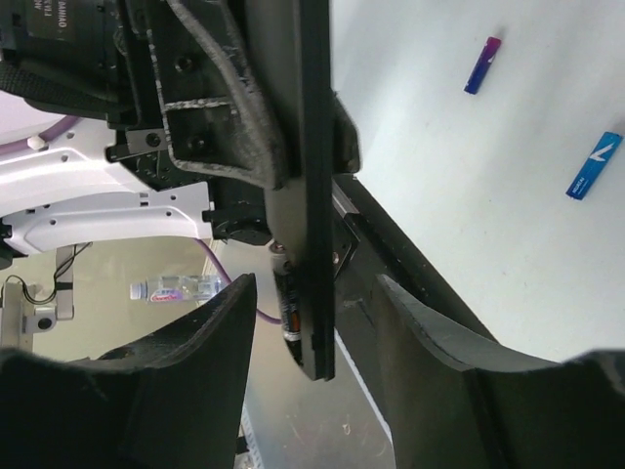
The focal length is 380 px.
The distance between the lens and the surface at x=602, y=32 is 23.7 centimeters.
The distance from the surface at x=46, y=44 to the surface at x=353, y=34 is 35.4 centimeters.
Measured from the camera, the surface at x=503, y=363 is 6.3 centimeters away.
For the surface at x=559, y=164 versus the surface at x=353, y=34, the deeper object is the surface at x=353, y=34.
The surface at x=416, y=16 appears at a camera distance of 37.0 centimeters.
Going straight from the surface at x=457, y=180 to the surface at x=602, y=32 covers 13.4 centimeters.
